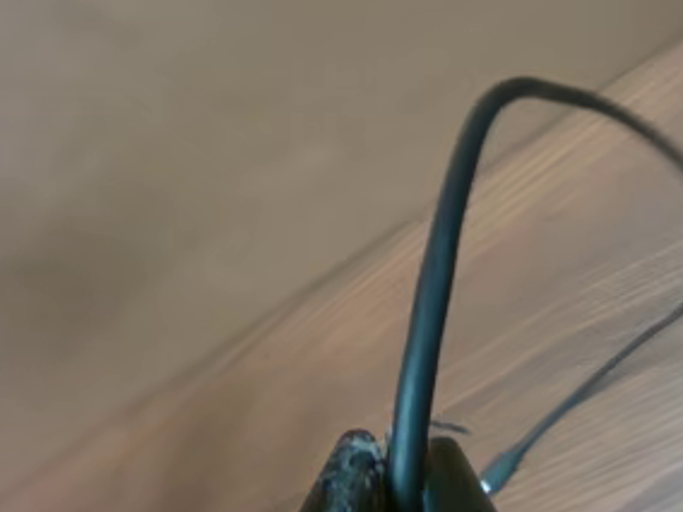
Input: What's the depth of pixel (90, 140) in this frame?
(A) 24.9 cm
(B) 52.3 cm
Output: B
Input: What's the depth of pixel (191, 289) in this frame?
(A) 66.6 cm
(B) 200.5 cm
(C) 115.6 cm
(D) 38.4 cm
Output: A
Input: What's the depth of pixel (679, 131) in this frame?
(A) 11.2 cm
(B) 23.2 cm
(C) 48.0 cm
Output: C
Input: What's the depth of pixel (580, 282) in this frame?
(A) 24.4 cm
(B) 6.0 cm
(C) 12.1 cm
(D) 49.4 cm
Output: D
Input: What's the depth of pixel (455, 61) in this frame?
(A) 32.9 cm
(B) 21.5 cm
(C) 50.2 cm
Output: C
